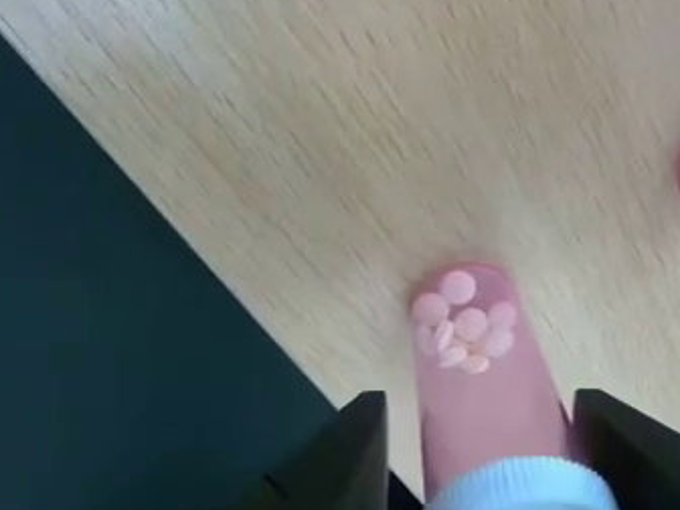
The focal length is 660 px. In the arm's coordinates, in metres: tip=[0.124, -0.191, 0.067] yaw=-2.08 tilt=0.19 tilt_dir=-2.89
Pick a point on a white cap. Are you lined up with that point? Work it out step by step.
White cap: pixel (496, 468)
Spot straight below the gripper: (499, 428)
Gap right in the image ≈ -0.007 m
Gap up in the image ≈ 0.015 m (measured in the arm's xy plane; from this camera angle, the point appears below the landing spot)
Image right, in the arm's axes = (cos(yaw), sin(yaw)) = (cos(-2.08), sin(-2.08)) = (-0.487, -0.873)
Image up, in the arm's axes = (-sin(yaw), cos(yaw)) = (0.873, -0.487)
Move = gap right × image right + gap up × image up = -0.007 × (-0.487, -0.873) + 0.015 × (0.873, -0.487) = (0.017, -0.001) m
New position = tip + move = (0.124, -0.191) + (0.017, -0.001) = (0.141, -0.192) m
Distance to move = √(0.017² + (-0.001)²) = 0.017 m
Lined up (within 0.02 m)? 0.017 < 0.02, so yes
